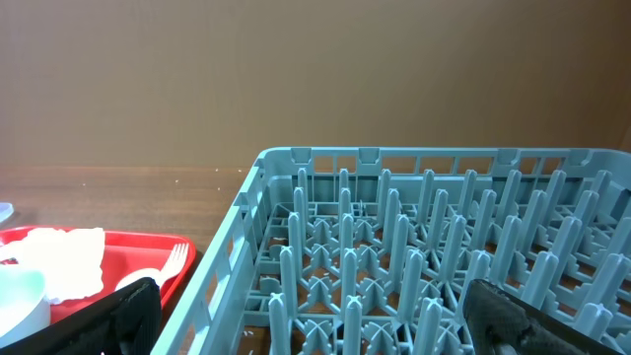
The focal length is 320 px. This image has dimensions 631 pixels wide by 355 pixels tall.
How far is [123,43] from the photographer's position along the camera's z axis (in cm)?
56.1

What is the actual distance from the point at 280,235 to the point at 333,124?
260mm

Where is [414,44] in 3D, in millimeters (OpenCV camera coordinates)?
(170, -220, 531)

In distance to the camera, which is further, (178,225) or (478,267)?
(178,225)

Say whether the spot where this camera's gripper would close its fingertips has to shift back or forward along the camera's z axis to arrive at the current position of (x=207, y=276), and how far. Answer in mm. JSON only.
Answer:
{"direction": "forward", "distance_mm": 140}

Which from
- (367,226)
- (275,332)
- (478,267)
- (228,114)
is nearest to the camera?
(275,332)

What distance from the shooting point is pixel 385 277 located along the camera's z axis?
0.34 metres

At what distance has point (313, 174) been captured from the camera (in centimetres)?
46.3

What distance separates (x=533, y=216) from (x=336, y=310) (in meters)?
0.27

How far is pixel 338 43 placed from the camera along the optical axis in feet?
1.77

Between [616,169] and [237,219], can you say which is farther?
[616,169]

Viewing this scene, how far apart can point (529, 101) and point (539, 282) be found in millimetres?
400

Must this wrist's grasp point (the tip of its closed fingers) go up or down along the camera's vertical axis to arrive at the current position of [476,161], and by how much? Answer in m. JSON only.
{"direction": "up", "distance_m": 0.057}

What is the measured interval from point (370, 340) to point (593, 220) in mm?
377

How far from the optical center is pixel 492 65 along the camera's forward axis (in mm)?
538

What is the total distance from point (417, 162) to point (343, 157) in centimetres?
10.3

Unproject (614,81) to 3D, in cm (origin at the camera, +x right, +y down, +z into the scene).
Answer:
(51.2, -16.1, 53.7)

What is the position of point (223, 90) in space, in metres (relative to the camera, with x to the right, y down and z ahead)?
(-0.163, -0.158, 0.586)

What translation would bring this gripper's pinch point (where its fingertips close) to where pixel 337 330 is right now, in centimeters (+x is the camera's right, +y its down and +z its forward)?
(2.2, 10.1, 18.7)

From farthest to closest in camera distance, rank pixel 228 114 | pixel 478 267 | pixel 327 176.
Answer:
pixel 228 114 > pixel 327 176 > pixel 478 267

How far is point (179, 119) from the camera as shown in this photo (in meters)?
0.62

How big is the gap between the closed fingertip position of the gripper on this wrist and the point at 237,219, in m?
0.22

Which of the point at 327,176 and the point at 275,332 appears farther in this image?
the point at 327,176

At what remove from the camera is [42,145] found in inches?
25.91

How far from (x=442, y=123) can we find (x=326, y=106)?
0.703ft

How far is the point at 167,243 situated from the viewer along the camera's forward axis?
0.41 metres

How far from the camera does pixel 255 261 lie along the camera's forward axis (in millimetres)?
362
